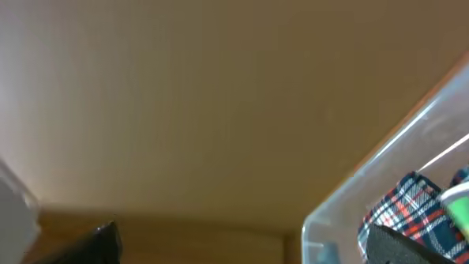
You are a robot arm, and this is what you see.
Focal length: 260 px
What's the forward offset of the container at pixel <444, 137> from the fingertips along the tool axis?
It's 0.102 meters.
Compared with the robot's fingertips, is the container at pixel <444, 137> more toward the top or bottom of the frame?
The container at pixel <444, 137> is closer to the top edge than the robot's fingertips.
